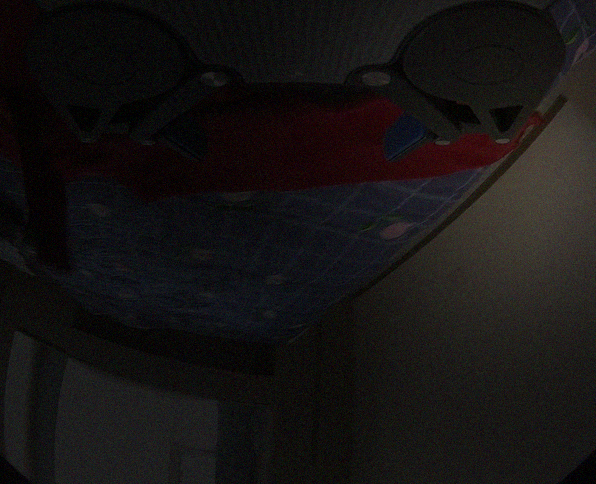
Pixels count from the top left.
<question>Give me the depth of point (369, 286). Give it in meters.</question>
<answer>approximately 1.798 m</answer>
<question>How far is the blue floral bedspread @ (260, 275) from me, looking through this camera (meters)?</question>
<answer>approximately 0.569 m</answer>
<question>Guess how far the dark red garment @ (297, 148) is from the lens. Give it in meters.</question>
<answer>approximately 0.284 m</answer>
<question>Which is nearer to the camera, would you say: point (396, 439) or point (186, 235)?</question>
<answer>point (186, 235)</answer>
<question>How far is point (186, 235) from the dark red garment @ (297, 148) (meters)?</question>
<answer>approximately 0.283 m</answer>
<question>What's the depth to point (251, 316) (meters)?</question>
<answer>approximately 0.829 m</answer>
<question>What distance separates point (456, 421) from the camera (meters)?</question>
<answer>approximately 0.785 m</answer>
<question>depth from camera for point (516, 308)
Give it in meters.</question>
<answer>approximately 0.731 m</answer>
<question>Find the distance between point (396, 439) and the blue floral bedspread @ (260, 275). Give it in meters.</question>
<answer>approximately 1.280 m</answer>
